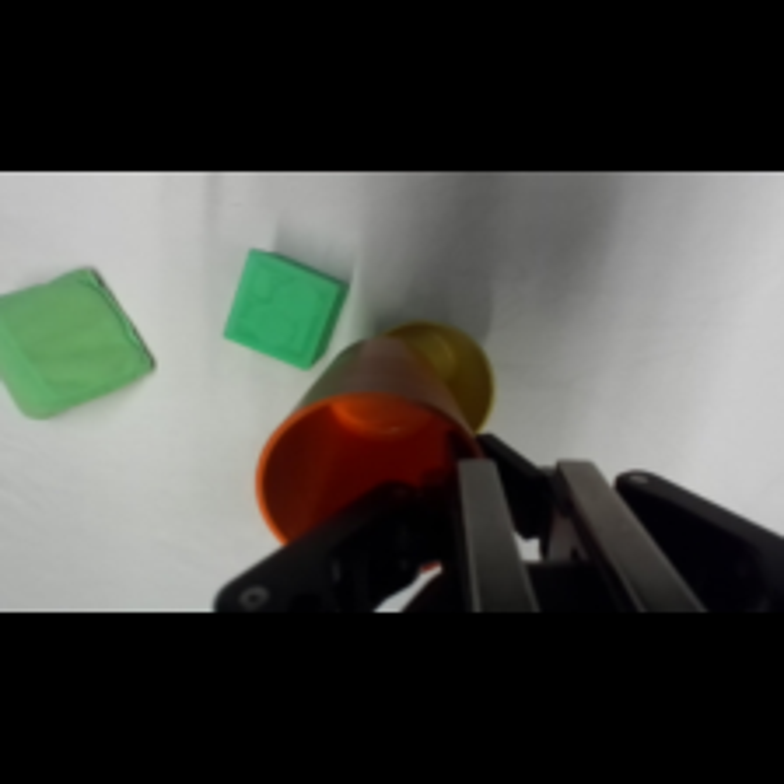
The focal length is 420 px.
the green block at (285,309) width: 0.057 m
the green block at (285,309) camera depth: 0.250 m
